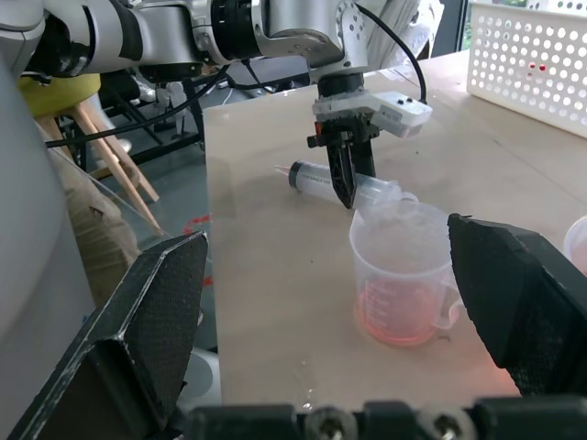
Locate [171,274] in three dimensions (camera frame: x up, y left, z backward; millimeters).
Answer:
(-12, 25, -77)

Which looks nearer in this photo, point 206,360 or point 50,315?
point 50,315

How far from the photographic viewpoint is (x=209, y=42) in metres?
0.346

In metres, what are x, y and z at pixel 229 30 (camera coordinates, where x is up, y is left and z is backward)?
(0.175, 0.054, -0.334)

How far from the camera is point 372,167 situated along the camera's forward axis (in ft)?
1.288

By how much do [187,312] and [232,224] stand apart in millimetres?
332

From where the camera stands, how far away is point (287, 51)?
343 millimetres

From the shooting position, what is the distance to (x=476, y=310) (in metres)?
0.085

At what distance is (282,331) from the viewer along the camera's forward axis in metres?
0.297

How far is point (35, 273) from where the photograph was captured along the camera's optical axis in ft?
0.700

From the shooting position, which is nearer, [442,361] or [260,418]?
[260,418]

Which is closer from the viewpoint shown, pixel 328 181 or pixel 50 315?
pixel 50 315

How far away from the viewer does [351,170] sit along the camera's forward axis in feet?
1.233

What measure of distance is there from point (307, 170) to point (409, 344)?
226 mm

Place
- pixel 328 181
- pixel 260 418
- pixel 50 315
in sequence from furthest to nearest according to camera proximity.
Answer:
pixel 328 181, pixel 50 315, pixel 260 418

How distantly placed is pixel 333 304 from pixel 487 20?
462mm

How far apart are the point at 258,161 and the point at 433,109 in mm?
283

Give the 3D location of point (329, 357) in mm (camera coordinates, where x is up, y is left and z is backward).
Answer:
(-105, -32, -274)

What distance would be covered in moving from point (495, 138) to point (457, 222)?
17.77 inches

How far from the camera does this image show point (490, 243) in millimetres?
79

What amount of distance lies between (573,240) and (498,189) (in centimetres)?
19.8

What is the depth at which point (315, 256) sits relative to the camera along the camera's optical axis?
0.354 m

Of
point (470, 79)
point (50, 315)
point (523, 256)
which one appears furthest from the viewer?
point (470, 79)
